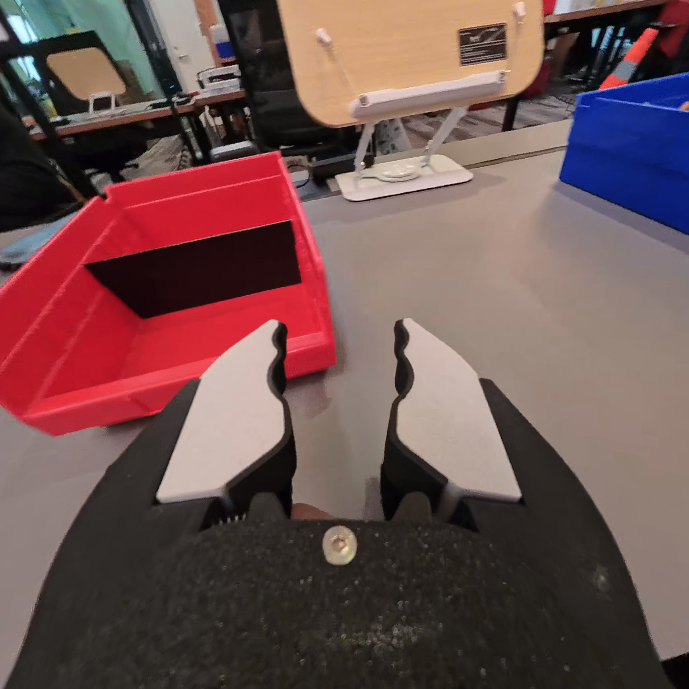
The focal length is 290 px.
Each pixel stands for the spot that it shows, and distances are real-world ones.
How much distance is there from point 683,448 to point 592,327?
0.345 ft

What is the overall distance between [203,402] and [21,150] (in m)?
1.22

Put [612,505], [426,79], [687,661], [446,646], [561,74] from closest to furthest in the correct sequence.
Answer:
[446,646]
[687,661]
[612,505]
[426,79]
[561,74]

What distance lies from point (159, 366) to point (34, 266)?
0.11m

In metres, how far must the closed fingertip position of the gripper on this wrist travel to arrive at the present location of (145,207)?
0.37

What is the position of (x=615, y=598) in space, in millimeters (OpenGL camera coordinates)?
(43, -41, -46)

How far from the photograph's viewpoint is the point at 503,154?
56.0cm

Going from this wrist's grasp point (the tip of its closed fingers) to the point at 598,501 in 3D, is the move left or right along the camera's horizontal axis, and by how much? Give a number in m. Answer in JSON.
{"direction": "right", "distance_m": 0.145}

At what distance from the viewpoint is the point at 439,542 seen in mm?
49

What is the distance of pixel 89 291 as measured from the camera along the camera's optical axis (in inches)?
10.41

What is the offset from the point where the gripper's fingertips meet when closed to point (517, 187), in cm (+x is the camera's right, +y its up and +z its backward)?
(27.3, 23.7, -31.0)

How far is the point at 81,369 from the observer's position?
23.0 centimetres

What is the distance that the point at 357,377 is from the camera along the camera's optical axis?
0.24 meters

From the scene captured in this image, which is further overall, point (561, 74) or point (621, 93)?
point (561, 74)

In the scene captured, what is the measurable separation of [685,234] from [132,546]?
0.52 metres

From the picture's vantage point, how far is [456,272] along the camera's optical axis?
32.2cm

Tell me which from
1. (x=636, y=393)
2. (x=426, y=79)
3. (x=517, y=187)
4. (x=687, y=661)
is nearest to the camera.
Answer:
(x=687, y=661)

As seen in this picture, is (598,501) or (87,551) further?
(598,501)

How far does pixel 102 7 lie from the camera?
3.77 meters

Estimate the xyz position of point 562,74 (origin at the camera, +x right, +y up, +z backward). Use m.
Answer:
(3.198, 3.955, -4.234)

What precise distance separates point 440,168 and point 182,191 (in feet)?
1.45

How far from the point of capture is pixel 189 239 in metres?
0.40

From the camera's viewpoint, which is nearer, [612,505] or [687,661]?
[687,661]

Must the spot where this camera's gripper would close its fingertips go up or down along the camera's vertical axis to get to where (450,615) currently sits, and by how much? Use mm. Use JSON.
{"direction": "down", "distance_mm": 49}

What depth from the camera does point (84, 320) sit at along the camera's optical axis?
0.25m

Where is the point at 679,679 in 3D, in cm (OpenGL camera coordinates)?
(14.4, -14.4, -12.4)

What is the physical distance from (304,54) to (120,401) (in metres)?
0.44
